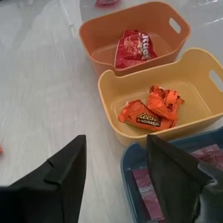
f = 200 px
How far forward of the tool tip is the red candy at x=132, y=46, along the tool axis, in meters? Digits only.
0.250
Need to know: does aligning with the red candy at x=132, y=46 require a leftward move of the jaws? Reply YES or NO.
NO
